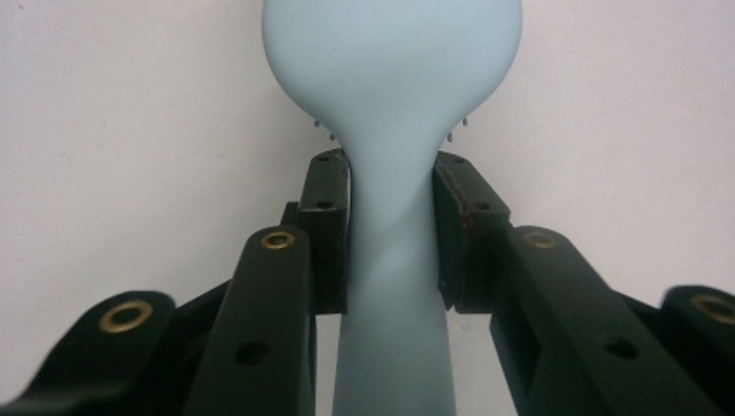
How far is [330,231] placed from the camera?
0.257ft

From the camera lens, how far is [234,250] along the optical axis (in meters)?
0.159

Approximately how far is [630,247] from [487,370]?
8.4cm

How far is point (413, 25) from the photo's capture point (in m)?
0.086

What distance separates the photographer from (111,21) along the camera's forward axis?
0.612 feet

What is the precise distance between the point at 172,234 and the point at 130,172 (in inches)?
1.41

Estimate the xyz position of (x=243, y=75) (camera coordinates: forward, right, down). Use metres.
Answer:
(0.181, -0.060, -0.064)

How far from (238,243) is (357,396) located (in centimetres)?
9.9

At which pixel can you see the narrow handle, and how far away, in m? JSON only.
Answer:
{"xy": [392, 252], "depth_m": 0.091}

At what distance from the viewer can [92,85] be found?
6.98 inches

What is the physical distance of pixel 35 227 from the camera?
15.9 centimetres

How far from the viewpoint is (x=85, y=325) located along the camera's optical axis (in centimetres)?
5.5

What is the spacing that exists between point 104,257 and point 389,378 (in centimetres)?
14.0

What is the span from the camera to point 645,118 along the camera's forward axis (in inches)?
7.13

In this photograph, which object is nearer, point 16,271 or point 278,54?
point 278,54

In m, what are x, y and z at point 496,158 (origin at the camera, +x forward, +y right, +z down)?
(0.173, 0.059, -0.023)

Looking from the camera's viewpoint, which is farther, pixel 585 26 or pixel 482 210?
pixel 585 26

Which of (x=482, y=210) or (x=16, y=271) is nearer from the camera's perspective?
(x=482, y=210)
